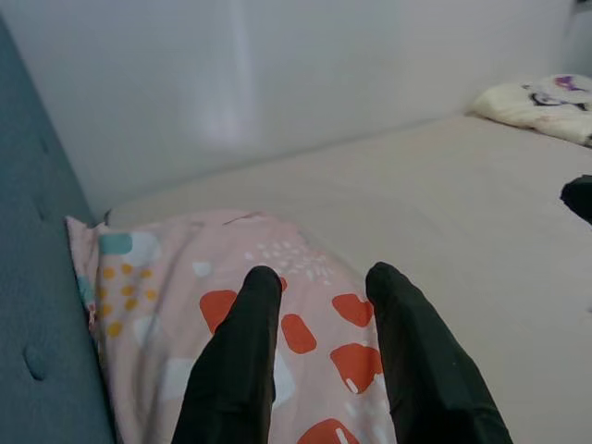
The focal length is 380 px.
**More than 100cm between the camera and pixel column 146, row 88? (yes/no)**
no

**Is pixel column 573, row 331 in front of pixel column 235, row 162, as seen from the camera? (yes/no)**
yes

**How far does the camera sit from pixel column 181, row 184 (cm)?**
95.0cm

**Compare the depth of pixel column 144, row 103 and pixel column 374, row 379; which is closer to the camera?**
pixel column 374, row 379

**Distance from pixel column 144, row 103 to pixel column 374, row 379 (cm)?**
75.0cm

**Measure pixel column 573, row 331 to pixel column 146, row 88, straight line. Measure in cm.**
91.8cm

